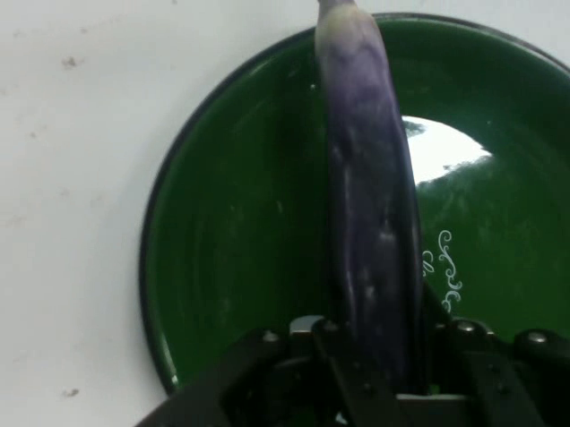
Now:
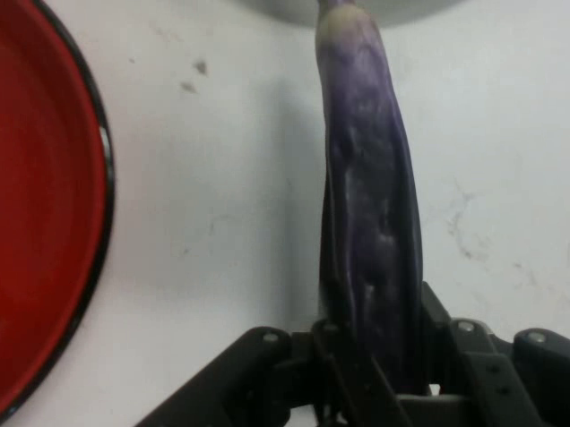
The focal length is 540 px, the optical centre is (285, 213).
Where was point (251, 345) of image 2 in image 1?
on the gripper
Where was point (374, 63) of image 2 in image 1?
moved
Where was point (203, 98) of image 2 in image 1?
out of view
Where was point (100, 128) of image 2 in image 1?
out of view
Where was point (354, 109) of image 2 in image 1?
moved
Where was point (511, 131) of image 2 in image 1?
out of view
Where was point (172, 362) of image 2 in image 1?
out of view
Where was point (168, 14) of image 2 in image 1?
out of view
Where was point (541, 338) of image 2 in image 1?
on the gripper
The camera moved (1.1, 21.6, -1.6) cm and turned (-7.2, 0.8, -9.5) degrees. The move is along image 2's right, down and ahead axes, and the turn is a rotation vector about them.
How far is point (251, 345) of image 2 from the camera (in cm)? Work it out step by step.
Same point in image 1: it moves with the camera, so can't triangulate
Depth ≈ 13.0 cm
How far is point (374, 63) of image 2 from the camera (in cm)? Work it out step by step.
Same point in image 1: it moved, so can't triangulate
Depth ≈ 17.1 cm
